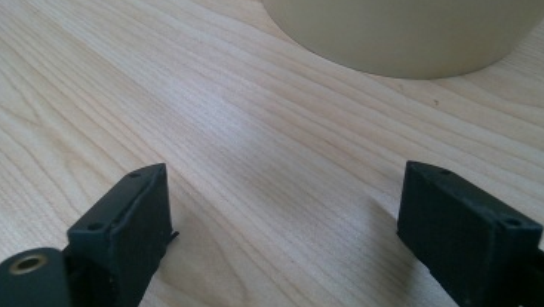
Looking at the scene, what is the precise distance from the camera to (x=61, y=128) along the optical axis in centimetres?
12.0

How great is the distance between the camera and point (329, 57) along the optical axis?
5.59 inches

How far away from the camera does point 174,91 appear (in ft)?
0.430

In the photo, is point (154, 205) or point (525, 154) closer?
point (154, 205)

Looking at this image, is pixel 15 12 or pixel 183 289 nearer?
pixel 183 289

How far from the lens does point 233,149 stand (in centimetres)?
11.8

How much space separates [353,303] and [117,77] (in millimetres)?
123

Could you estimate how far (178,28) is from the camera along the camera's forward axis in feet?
0.494

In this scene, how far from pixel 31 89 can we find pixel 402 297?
0.158 metres

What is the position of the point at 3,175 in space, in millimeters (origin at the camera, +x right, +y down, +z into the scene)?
(-95, 8, 109)

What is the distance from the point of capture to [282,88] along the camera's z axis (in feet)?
0.440

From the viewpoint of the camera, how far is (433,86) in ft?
0.450

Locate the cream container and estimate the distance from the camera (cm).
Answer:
(411,25), 11.7 cm

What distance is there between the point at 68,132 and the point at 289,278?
0.097 meters

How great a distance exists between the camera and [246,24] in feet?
0.503

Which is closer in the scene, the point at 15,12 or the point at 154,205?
the point at 154,205

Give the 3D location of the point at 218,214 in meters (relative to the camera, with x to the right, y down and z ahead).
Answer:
(-0.018, 0.020, 0.106)

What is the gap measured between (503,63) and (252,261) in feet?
0.453
